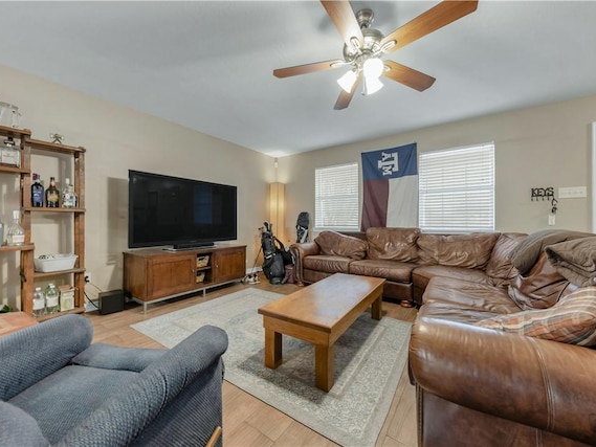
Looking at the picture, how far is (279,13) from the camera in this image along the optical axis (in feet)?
5.33

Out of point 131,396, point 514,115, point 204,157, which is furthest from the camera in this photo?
point 204,157

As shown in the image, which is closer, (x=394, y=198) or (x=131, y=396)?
(x=131, y=396)

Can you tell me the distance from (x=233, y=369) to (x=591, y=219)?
3886 millimetres

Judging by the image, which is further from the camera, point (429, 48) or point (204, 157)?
point (204, 157)

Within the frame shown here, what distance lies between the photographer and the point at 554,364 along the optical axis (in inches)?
25.2

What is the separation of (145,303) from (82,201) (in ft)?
3.95

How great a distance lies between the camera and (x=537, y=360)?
660mm

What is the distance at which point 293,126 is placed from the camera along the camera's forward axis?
139 inches

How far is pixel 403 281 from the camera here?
2782 millimetres

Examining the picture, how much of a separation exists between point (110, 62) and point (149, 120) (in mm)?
1113

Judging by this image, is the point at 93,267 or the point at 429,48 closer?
the point at 429,48

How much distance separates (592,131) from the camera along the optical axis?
244cm

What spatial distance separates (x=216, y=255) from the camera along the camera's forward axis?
11.2 ft

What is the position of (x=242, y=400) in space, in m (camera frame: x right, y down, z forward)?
(-0.31, 1.00, 1.40)

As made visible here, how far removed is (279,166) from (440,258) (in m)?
3.55

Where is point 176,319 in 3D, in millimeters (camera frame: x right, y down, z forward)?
(-1195, 959, 2489)

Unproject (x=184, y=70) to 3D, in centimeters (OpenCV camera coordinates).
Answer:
(-103, -141, 230)

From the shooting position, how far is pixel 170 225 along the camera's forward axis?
3.16 metres

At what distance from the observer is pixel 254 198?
4768 millimetres

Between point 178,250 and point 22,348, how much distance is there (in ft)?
7.53

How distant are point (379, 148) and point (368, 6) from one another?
2575mm

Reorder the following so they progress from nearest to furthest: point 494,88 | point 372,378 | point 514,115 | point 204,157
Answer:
1. point 372,378
2. point 494,88
3. point 514,115
4. point 204,157
